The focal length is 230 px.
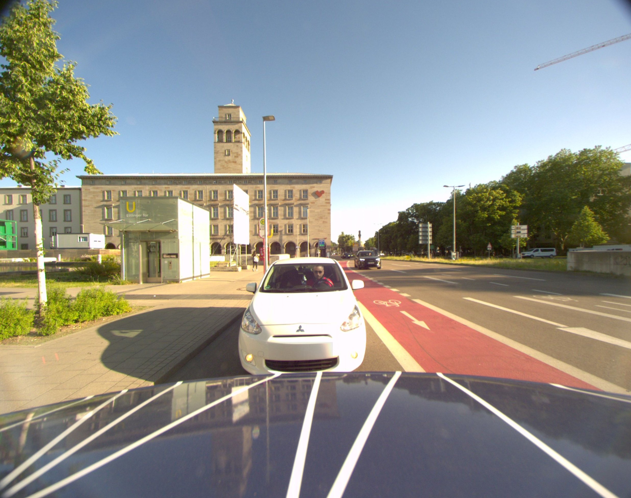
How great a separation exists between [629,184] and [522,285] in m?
73.8

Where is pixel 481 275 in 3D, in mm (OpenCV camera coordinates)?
(9915, 1581, 13688)

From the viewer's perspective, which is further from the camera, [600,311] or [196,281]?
[196,281]

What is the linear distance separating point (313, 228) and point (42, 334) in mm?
52552

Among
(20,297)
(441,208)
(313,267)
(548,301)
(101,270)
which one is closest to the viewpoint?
(313,267)

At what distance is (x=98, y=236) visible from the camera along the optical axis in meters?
46.8

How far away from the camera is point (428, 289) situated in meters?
9.55

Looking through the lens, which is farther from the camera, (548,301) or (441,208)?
(441,208)

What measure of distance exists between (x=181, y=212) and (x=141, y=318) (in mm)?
7242

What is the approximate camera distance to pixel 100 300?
6.04m

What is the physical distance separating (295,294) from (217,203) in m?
57.5

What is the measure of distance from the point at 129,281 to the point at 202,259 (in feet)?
11.5

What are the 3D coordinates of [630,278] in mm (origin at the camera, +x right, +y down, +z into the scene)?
(13474, 1252, 9668)

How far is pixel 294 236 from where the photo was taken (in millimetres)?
56215

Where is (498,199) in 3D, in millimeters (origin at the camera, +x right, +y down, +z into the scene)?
(39666, -10676, 49804)

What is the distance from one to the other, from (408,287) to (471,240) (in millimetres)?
56759

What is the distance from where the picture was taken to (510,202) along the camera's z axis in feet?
185

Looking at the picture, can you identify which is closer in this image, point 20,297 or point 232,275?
point 20,297

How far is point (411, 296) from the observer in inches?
331

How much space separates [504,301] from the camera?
279 inches

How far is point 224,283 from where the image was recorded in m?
12.4

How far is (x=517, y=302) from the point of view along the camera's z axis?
6906mm

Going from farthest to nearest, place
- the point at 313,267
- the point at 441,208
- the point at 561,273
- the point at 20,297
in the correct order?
the point at 441,208, the point at 561,273, the point at 20,297, the point at 313,267
